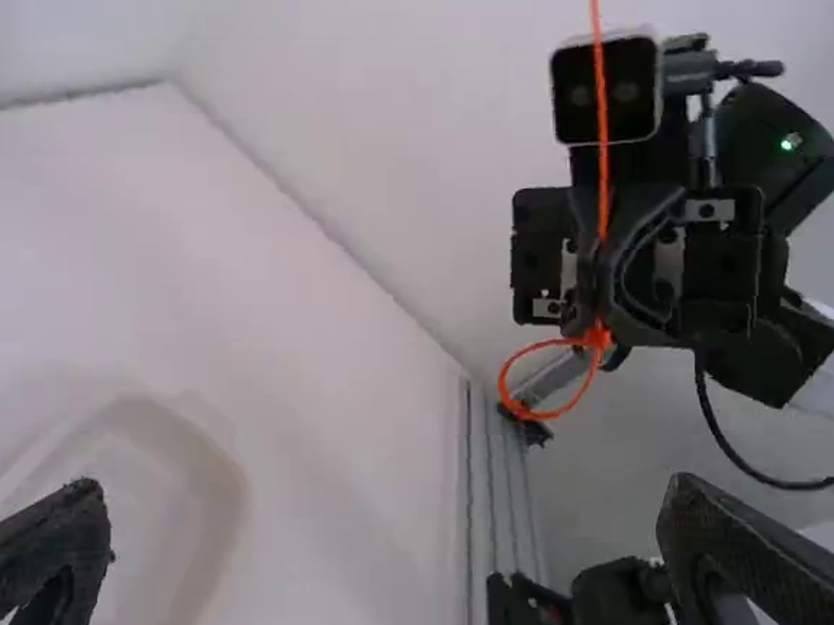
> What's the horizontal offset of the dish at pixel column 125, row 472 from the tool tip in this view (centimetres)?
18.5 cm left, roughly.
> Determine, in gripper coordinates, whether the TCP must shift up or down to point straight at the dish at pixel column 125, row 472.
Move the gripper down.
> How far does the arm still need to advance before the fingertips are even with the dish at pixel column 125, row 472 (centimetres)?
The dish at pixel column 125, row 472: 23.8 cm.
